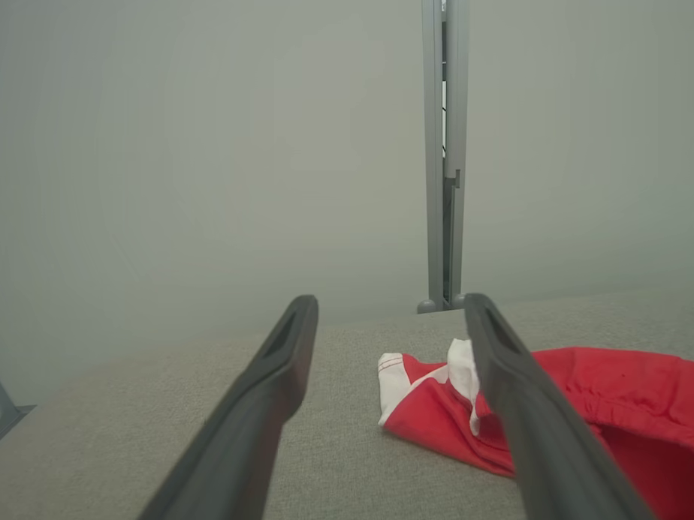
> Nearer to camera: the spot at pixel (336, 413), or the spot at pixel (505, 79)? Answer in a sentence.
Of the spot at pixel (336, 413) and the spot at pixel (505, 79), nearest the camera position is the spot at pixel (336, 413).
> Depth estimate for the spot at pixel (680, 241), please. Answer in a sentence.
The camera is separated from the spot at pixel (680, 241) by 0.692 metres.
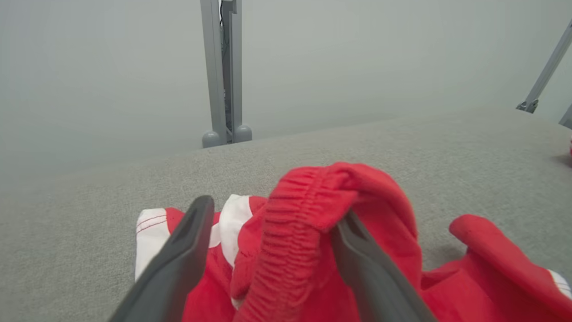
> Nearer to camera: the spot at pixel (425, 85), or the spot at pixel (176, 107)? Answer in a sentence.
Of the spot at pixel (425, 85) and the spot at pixel (176, 107), nearest the camera position is the spot at pixel (176, 107).
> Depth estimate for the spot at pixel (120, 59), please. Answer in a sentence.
The camera is separated from the spot at pixel (120, 59) by 0.484 metres.
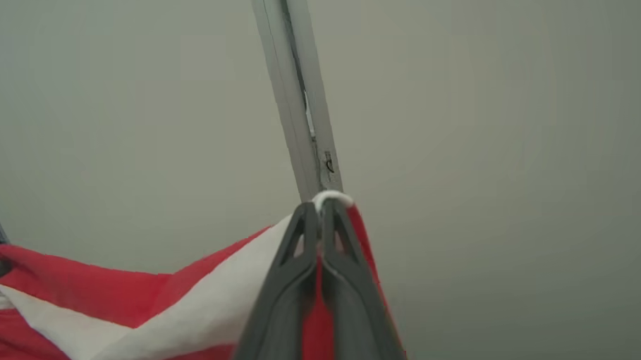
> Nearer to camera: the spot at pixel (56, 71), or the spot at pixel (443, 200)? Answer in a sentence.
Of the spot at pixel (56, 71) and the spot at pixel (443, 200), nearest the camera position is the spot at pixel (443, 200).
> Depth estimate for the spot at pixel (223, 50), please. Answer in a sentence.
The camera is separated from the spot at pixel (223, 50) by 0.524 metres.
